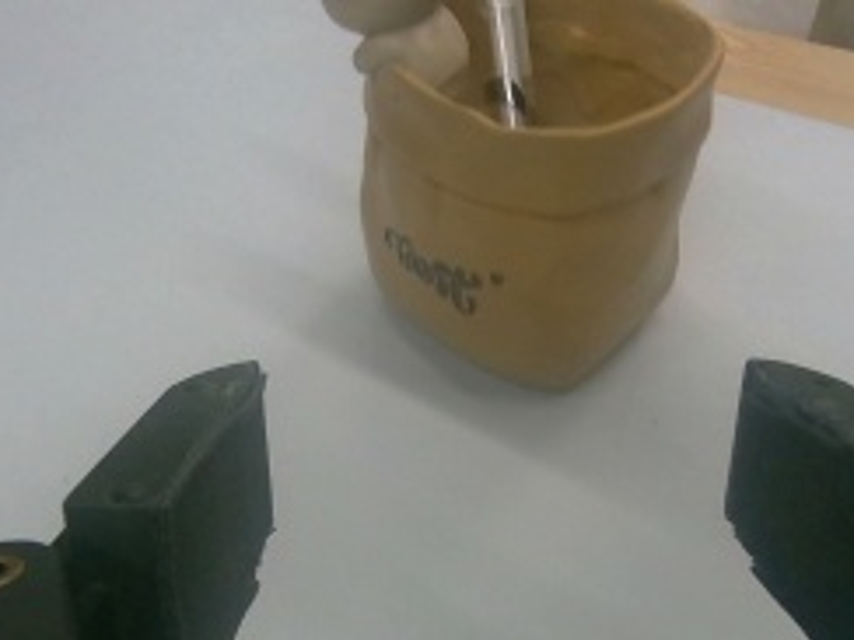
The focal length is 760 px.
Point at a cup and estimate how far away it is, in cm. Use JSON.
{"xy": [530, 211], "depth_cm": 15.7}
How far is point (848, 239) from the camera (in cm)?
23.6
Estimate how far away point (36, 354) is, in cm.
22.1
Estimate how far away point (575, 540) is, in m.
0.176
